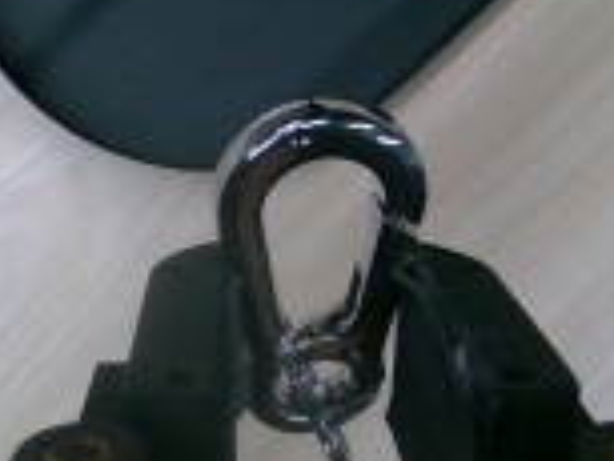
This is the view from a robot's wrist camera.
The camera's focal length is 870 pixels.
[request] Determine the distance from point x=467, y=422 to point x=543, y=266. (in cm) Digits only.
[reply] 22.5
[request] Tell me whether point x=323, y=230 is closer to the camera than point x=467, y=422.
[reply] No.
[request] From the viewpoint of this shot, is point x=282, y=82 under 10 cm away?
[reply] No.
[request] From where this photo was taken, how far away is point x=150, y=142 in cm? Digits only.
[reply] 27.4
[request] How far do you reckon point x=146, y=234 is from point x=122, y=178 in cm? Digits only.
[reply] 2.0
